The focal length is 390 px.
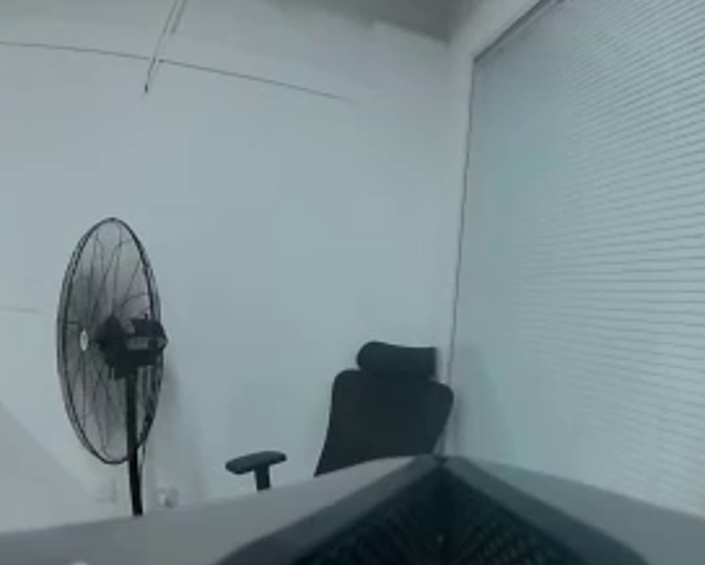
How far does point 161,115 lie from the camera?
61.91 inches

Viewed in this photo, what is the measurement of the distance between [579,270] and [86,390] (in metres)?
1.673

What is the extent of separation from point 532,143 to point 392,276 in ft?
2.757

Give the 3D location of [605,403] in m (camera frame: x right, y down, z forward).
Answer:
(0.588, 0.297, 0.787)

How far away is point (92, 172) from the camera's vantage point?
4.982 ft

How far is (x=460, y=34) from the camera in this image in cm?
169.0

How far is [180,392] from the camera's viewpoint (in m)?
1.579

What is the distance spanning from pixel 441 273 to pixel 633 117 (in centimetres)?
102.9

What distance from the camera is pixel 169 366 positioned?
5.163 feet

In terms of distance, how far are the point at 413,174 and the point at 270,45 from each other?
0.890 m

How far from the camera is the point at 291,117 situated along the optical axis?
167.0 centimetres

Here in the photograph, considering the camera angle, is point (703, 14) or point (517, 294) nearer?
point (703, 14)

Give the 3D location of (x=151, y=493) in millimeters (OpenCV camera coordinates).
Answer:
(-880, 877, 1540)

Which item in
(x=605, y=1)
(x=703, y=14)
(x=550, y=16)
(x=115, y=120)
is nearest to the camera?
(x=703, y=14)

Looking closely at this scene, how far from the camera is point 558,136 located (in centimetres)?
101.4

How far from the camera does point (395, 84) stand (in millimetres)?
1756

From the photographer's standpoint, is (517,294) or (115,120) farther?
(115,120)

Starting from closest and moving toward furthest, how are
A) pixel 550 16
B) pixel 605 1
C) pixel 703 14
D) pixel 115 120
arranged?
pixel 703 14 → pixel 605 1 → pixel 550 16 → pixel 115 120

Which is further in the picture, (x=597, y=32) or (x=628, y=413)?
(x=597, y=32)

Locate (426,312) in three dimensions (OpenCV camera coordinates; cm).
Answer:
(33.4, 13.8, 177.0)

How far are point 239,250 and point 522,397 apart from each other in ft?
3.974

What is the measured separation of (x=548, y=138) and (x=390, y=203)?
808 mm

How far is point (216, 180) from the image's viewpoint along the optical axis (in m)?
1.614
